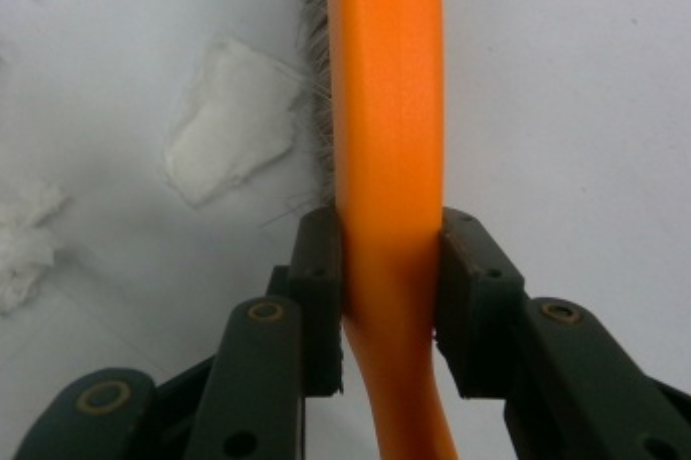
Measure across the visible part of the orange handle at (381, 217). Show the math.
Real size ≈ 2.1 cm
Opposite edges: (342, 219), (441, 216)
Size in pixels = √((441 − 342)² + (219 − 216)²) = 99 px
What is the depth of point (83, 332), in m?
0.150
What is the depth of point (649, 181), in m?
0.185
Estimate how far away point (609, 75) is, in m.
0.180
